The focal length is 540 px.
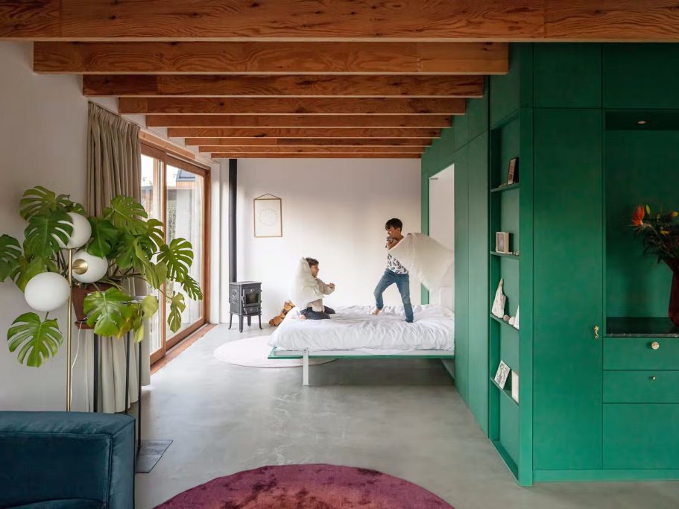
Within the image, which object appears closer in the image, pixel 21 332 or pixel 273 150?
pixel 21 332

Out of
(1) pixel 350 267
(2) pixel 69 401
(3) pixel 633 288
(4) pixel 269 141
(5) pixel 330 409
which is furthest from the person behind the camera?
(1) pixel 350 267

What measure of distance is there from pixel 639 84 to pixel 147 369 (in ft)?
14.9

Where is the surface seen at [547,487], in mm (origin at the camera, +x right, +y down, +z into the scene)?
(1194, 1334, 3055)

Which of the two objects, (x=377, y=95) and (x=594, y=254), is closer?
(x=594, y=254)

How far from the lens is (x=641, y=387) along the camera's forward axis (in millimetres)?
3087

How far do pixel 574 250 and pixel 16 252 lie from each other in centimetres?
302

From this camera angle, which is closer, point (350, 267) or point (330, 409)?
point (330, 409)

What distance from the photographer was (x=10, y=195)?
123 inches

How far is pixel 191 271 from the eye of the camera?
778 cm

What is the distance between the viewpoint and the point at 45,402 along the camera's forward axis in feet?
11.6

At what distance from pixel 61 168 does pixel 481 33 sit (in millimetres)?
2877

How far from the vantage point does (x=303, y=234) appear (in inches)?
328

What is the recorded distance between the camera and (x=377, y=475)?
3218 mm

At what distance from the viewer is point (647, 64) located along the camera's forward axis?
3.03m

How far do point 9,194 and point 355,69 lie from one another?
213cm

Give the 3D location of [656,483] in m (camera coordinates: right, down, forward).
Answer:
(1.84, 1.33, 3.08)

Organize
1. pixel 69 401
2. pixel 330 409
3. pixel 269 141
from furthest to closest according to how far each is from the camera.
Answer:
pixel 269 141
pixel 330 409
pixel 69 401

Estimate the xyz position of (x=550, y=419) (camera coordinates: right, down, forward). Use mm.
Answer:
(1228, 958, 3097)

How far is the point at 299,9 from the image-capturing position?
253cm

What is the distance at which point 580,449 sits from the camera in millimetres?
3103

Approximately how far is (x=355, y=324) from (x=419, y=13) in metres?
3.42

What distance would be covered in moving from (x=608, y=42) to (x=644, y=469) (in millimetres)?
2468
